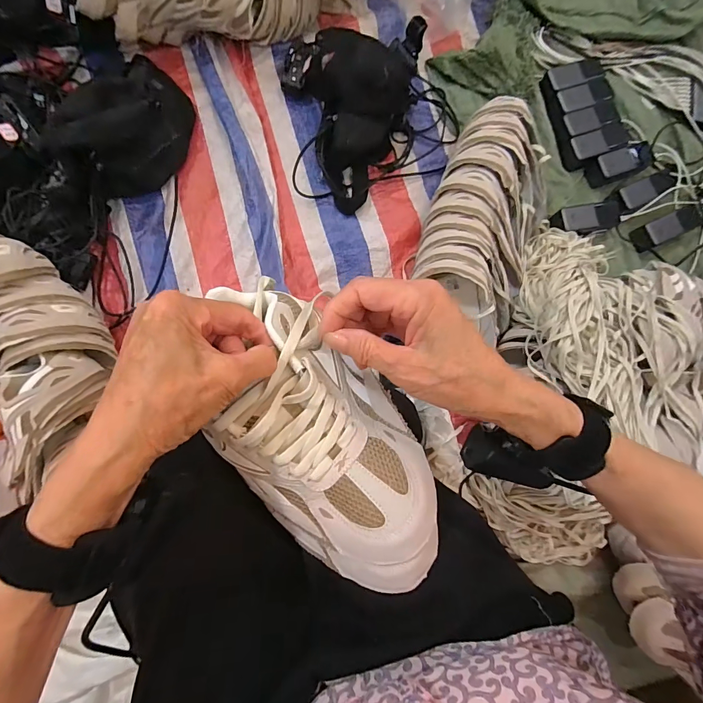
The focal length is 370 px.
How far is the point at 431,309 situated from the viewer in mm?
225

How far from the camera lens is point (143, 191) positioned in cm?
75.2

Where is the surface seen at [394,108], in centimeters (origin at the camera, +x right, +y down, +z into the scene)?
(8.7, -49.0, 74.9)

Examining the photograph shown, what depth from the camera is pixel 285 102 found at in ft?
2.552

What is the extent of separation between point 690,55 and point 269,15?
892 millimetres

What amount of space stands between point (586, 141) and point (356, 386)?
0.830m

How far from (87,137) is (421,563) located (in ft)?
2.531

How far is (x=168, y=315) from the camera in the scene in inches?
8.41

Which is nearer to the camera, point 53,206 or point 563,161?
point 53,206

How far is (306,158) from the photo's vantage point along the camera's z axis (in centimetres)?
78.3

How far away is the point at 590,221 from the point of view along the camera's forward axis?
29.63 inches

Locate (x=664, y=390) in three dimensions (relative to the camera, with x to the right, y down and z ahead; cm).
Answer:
(51.8, 6.4, 61.5)

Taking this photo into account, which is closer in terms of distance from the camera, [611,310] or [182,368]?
[182,368]

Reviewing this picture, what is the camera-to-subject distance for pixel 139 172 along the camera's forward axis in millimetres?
730

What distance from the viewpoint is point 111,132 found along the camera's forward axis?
2.069 ft

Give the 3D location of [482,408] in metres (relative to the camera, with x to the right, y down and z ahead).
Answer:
(0.079, 0.034, 0.225)

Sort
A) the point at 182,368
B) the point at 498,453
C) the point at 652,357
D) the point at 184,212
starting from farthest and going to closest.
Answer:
the point at 184,212, the point at 652,357, the point at 498,453, the point at 182,368

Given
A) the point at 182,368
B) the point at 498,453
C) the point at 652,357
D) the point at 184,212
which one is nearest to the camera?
the point at 182,368

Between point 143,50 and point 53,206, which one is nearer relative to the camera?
point 53,206

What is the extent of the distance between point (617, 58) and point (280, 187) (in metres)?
0.804

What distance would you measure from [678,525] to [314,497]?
23.9cm

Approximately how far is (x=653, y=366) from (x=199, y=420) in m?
0.699

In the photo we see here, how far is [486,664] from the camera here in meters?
0.247
